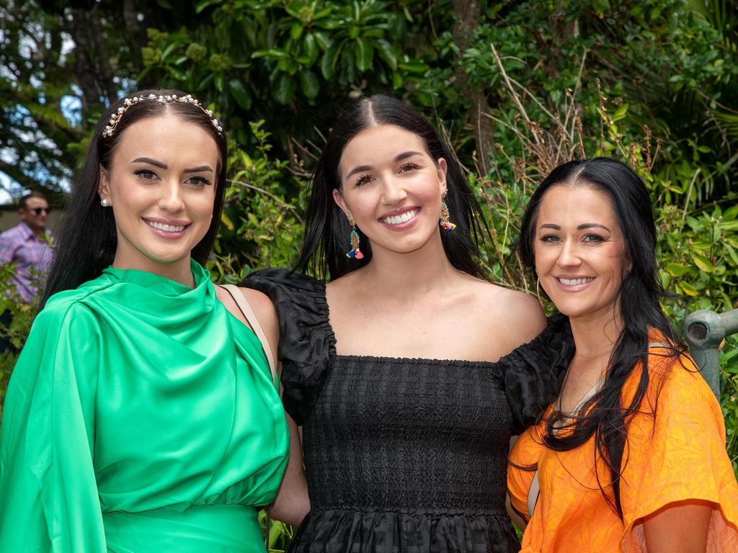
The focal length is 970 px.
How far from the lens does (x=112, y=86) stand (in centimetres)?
869

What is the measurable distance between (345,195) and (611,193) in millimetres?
823

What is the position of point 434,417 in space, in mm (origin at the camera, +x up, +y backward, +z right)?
(-386, -2654, 181)

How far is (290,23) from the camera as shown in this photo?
5180mm

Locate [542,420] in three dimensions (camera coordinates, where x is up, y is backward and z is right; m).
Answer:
(-0.39, -2.64, 0.47)

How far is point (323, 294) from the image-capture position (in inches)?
117

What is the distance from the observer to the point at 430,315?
2900mm

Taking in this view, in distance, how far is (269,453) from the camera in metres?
2.54

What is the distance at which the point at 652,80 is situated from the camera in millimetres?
5398

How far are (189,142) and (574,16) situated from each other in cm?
314

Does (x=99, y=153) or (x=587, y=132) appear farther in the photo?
(x=587, y=132)

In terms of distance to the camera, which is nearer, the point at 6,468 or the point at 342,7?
the point at 6,468

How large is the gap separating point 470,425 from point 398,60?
124 inches

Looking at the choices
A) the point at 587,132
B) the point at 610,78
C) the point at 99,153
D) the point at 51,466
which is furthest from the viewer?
the point at 610,78

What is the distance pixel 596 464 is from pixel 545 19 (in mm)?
3472

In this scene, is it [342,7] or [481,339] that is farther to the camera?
[342,7]

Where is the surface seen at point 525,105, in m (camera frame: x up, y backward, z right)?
(0.88, -5.00, 0.81)

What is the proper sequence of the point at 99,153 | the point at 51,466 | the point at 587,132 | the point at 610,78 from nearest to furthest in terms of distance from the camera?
the point at 51,466 → the point at 99,153 → the point at 587,132 → the point at 610,78

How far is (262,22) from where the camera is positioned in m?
5.33

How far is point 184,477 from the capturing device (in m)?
2.36

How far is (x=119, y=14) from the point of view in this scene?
841 cm

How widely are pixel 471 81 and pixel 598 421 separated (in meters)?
2.79

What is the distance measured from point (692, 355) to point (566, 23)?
3.22 metres
